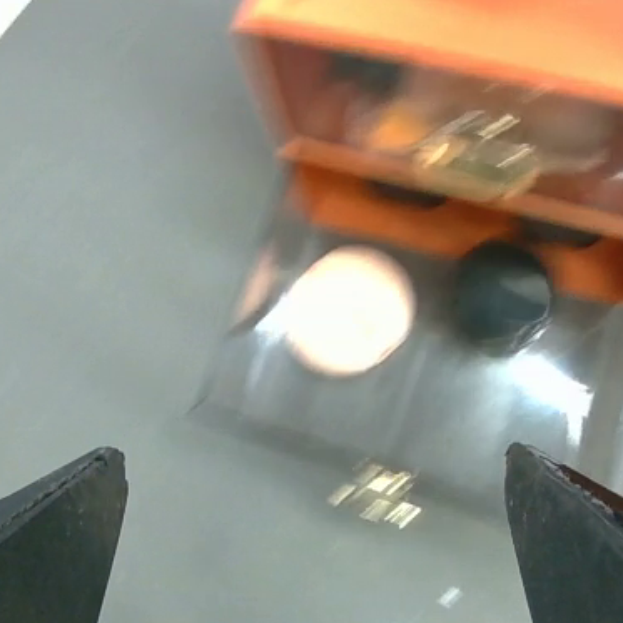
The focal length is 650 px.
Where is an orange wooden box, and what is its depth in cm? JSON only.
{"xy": [516, 45], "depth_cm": 19.2}
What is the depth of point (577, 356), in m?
0.313
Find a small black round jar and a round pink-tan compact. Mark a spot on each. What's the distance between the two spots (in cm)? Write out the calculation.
Small black round jar: at (500, 296), depth ≈ 29.1 cm
Round pink-tan compact: at (344, 311), depth ≈ 31.0 cm
Difference across the image ≈ 6.8 cm
Depth difference = 31.0 - 29.1 = 1.9 cm
Total distance = √(difference across the image² + depth difference²) = √(6.8² + 1.9²) = 7.1 cm
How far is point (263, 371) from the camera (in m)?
0.332
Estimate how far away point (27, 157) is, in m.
0.380
